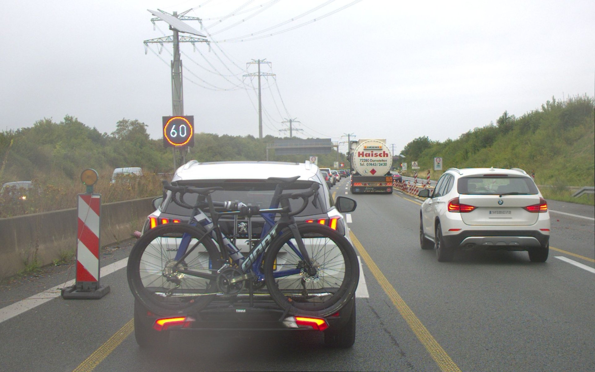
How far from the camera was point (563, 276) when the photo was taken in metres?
15.4

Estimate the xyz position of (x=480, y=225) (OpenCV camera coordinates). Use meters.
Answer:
(2.79, 0.64, 16.02)

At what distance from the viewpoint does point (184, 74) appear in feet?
126

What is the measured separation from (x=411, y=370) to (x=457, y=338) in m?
1.85

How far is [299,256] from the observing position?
8.07 metres

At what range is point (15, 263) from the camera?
14147 mm

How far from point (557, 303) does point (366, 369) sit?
4.75 m

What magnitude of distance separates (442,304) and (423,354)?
3107mm

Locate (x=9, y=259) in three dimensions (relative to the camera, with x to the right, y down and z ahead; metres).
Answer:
(-3.81, 1.02, 14.12)

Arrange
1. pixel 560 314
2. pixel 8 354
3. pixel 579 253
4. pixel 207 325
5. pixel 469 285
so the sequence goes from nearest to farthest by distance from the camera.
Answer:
pixel 207 325
pixel 8 354
pixel 560 314
pixel 469 285
pixel 579 253

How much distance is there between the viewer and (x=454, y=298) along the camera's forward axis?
1266 centimetres

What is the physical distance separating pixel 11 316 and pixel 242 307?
4.19 metres

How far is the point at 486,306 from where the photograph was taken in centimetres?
1171

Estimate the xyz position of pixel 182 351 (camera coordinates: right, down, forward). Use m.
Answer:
(-0.79, 1.17, 7.39)

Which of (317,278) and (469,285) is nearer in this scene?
(317,278)

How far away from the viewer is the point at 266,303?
797 centimetres

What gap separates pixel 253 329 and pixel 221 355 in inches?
24.1

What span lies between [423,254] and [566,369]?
11040mm

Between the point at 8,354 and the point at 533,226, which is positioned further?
the point at 533,226

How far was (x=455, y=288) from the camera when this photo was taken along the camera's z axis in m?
13.6

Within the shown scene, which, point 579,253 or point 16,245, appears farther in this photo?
point 579,253

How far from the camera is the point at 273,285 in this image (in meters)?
7.62

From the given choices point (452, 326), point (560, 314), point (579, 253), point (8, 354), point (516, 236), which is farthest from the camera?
point (579, 253)
